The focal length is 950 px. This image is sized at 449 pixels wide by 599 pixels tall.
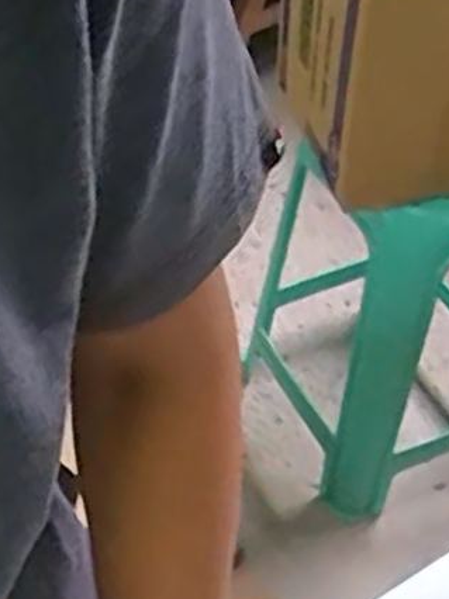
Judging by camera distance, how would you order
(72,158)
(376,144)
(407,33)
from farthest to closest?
1. (376,144)
2. (407,33)
3. (72,158)

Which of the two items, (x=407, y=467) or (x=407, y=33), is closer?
(x=407, y=33)

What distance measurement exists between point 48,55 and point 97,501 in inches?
8.70

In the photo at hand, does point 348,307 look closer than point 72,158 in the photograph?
No

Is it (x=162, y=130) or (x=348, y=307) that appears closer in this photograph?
(x=162, y=130)

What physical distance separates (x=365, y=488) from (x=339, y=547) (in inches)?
4.70

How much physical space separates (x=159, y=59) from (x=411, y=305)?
1.119 metres

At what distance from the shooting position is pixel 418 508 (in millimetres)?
1624

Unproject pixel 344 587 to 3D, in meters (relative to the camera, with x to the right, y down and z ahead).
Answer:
(0.204, 0.489, 1.573)

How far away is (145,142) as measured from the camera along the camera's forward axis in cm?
27.9

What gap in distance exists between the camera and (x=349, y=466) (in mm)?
1571

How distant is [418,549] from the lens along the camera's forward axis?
155.9cm

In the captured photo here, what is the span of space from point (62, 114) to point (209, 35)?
84 millimetres

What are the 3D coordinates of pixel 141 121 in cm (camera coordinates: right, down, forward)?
(-2.3, -4.9, 27.3)

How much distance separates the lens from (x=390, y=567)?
1.550 meters

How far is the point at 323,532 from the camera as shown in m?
1.624

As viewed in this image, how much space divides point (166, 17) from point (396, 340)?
45.56 inches

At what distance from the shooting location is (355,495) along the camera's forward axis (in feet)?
5.174

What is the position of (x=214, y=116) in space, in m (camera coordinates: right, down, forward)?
(-0.003, -0.057, 0.308)

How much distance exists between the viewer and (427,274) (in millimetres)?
1313

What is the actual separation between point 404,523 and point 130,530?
4.265ft

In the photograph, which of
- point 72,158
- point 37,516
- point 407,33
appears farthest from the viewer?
point 407,33

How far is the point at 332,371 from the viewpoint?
6.294 feet
